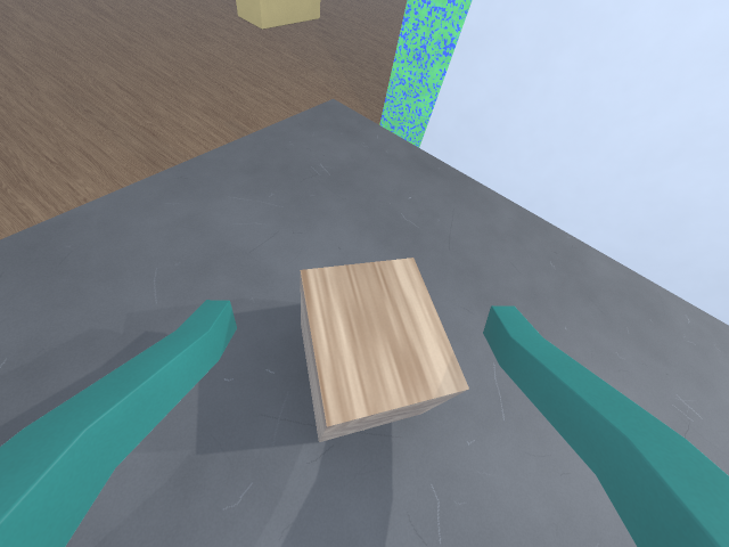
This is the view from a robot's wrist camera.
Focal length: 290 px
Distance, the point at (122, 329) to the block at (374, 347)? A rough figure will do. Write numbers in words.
one hundred twenty millimetres
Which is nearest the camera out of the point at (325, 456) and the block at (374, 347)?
the block at (374, 347)
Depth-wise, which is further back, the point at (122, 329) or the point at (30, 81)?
the point at (30, 81)
